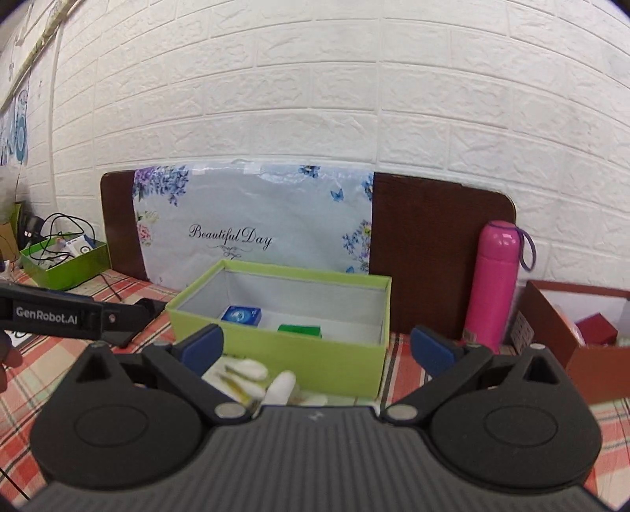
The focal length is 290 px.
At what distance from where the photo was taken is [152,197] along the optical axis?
508 millimetres

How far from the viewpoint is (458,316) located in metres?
0.410

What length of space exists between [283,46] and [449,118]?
273 mm

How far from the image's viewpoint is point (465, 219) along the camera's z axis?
1.204 ft

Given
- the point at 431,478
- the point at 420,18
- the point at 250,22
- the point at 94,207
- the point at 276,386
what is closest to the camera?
the point at 431,478

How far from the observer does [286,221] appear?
44.4cm

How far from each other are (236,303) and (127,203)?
342 millimetres

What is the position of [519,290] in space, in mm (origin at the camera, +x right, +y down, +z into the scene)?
(328, 56, 387)

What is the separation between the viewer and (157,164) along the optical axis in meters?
0.513

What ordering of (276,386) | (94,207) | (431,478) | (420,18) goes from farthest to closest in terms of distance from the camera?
(94,207), (420,18), (276,386), (431,478)

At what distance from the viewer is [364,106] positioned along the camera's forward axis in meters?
0.376

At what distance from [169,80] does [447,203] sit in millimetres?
540

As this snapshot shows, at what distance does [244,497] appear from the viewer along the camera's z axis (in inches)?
1.30

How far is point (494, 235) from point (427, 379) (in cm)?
20.4

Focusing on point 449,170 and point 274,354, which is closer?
point 274,354

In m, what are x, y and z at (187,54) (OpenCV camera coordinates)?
(-0.240, -0.375, 0.416)

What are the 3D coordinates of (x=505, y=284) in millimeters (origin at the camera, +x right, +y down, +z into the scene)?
(244, 38, 320)

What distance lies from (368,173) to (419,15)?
26.6 cm

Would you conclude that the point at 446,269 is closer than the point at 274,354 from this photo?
No

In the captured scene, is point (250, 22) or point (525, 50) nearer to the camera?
point (525, 50)

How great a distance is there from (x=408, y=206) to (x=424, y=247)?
6.3cm

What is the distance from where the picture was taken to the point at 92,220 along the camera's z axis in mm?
641

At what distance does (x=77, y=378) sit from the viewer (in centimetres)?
5.6
